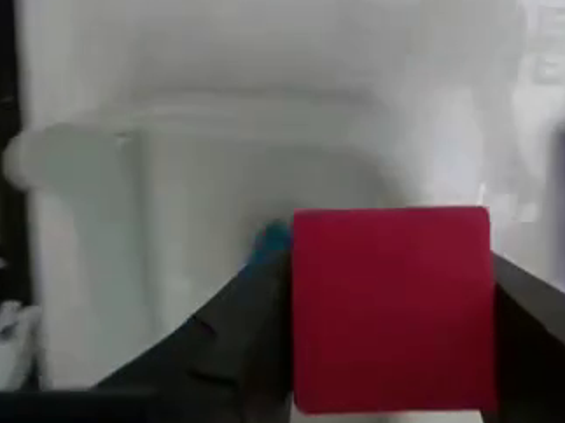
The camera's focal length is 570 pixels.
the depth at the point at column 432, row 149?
About 237 millimeters

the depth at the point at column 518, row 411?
About 78 millimeters

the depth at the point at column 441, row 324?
About 84 millimeters

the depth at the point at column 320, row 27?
About 230 millimeters

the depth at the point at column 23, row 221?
About 313 millimeters

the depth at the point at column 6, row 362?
About 332 millimeters

